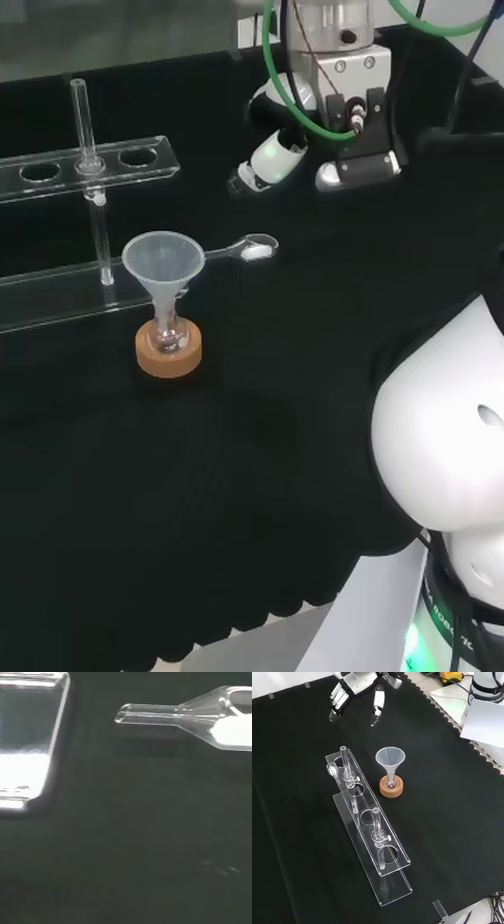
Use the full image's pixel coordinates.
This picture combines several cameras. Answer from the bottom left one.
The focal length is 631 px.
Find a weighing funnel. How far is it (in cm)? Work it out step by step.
Location: (201, 719)
Edge pixels: (208, 744), (212, 691)
Apparent size = √((212 - 208)² + (744 - 691)²) = 53 px
True size ≈ 2.9 cm
Distance = focal length · true size / apparent size = 631 · 2.9 / 53 = 34.5 cm
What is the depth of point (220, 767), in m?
0.351
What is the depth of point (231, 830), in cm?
32.8
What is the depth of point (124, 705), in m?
0.370
